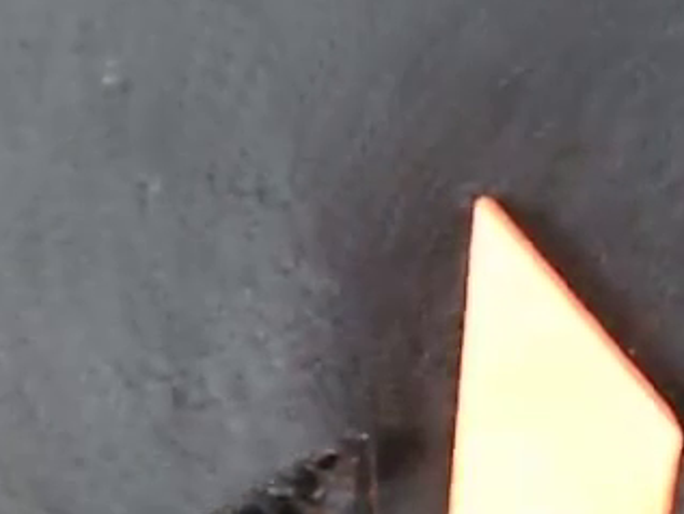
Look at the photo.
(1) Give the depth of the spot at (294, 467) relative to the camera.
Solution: about 113 mm
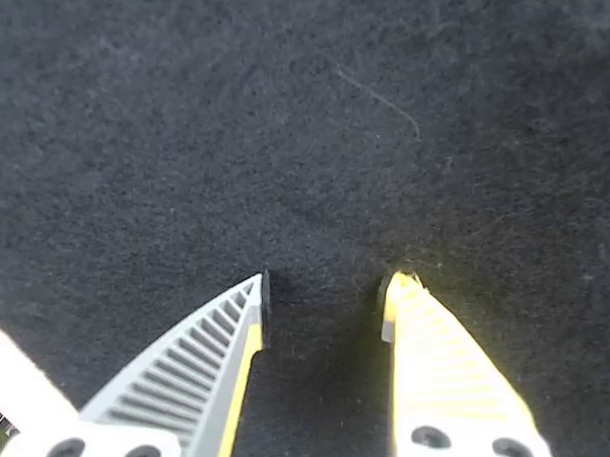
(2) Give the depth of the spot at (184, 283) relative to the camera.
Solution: about 165 mm
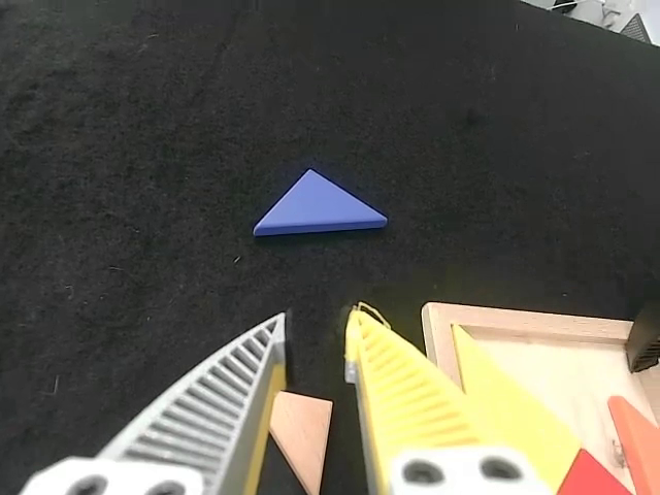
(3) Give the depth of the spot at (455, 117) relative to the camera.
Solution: about 300 mm
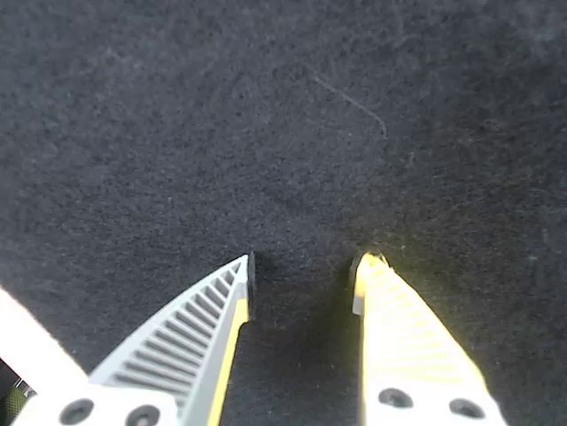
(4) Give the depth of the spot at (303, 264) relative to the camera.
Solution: about 160 mm
